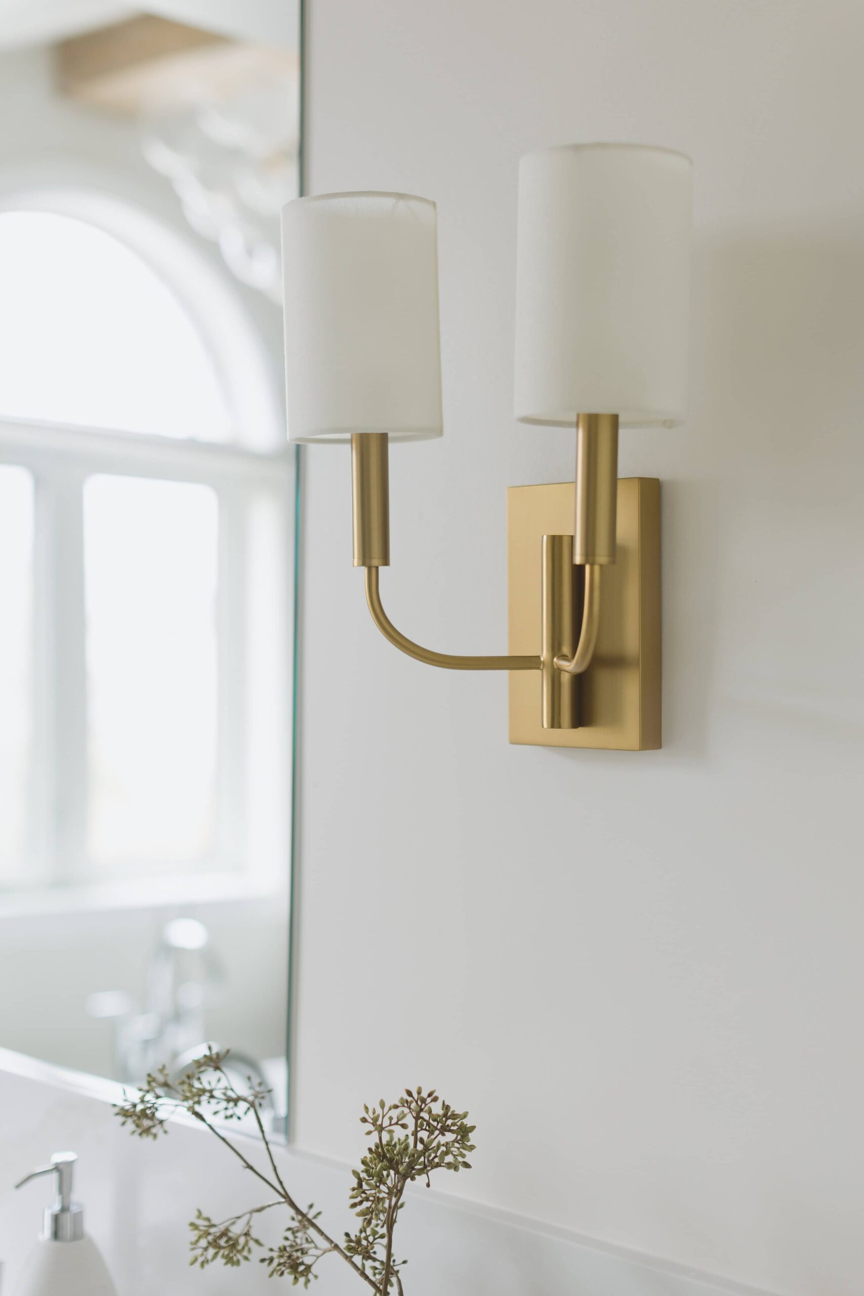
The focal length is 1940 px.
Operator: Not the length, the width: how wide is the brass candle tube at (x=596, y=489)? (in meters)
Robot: 0.023 metres
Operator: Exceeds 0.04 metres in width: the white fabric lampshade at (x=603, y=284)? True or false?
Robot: true
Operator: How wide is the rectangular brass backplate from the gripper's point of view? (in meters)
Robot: 0.092 metres
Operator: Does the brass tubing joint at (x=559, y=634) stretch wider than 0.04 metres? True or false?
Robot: false
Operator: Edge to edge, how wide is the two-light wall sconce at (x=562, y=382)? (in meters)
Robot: 0.233 metres
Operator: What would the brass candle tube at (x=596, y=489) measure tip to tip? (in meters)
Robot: 0.084 metres
